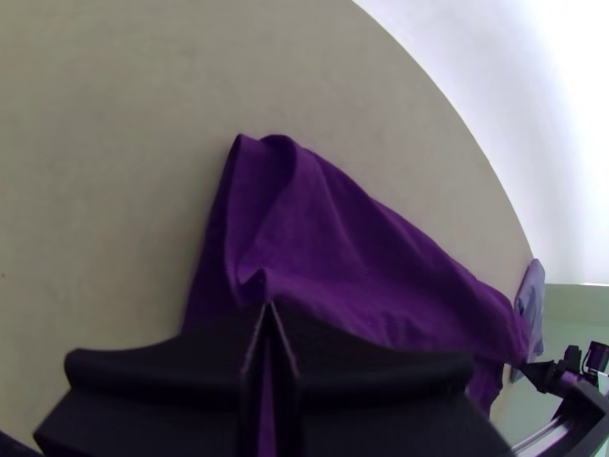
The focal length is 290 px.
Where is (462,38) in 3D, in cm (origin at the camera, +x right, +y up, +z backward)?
(21.0, 23.7, -27.2)

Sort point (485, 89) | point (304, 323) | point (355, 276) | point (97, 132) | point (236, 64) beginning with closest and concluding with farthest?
point (304, 323) < point (97, 132) < point (236, 64) < point (355, 276) < point (485, 89)

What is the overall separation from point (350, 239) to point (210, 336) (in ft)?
0.54

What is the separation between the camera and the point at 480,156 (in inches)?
15.46

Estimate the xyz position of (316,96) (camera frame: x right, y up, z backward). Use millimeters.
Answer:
(12, 106, -219)

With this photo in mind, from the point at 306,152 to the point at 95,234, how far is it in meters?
0.14

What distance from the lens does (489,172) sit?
1.346 ft

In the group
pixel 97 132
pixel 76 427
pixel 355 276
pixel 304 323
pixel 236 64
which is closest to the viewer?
pixel 76 427

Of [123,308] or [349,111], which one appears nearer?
[123,308]

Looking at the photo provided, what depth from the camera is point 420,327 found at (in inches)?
9.93

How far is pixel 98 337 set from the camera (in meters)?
0.13

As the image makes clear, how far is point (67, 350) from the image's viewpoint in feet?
0.39

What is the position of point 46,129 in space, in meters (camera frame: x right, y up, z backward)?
(-0.150, 0.061, -0.114)

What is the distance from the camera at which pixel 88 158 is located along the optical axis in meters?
0.13

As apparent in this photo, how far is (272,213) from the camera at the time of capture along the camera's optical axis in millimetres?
182

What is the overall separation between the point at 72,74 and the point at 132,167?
0.08 m

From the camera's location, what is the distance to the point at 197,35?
166mm

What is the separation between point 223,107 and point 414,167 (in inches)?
7.85

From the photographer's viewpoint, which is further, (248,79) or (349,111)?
(349,111)

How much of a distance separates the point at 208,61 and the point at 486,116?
1.357ft

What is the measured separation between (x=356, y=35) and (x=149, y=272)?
28.8cm

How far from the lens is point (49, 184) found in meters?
0.12

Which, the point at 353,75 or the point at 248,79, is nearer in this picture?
the point at 248,79
